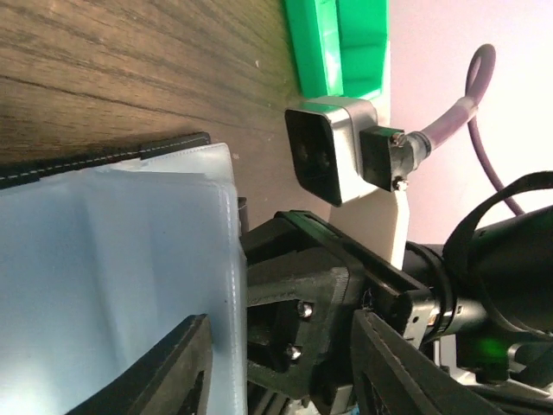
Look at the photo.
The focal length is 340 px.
Given point <158, 346> and point <56, 33>, return the one closer to the camera.
point <158, 346>
Is point <363, 60> farther from the camera than point <222, 306>, or is it the other way around?
point <363, 60>
Camera-to-point <47, 339> range? Answer in cm.
9.5
What's the camera's distance to point <19, 67>? Answer in cm.
9.8
what is distance of point <272, 28> to the camera
Answer in cm.
27.5
